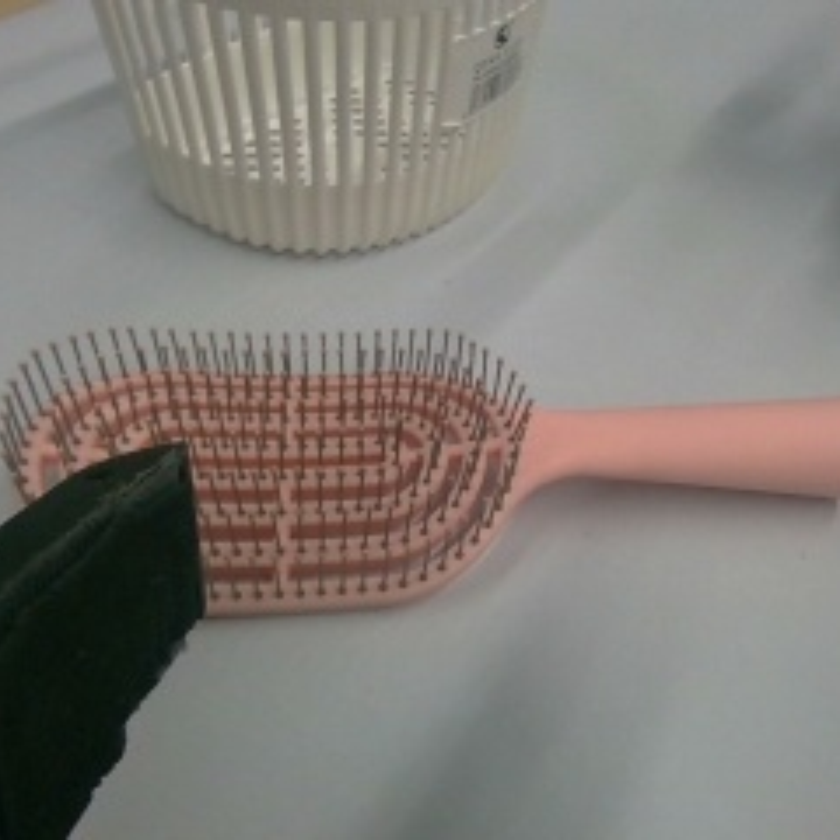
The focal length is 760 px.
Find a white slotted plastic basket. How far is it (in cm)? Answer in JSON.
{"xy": [327, 110], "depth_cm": 21.8}
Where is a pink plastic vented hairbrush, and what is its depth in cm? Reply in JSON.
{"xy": [372, 442], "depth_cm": 20.1}
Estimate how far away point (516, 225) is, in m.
0.291
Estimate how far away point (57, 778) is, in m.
0.062
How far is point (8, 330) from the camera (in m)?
0.225
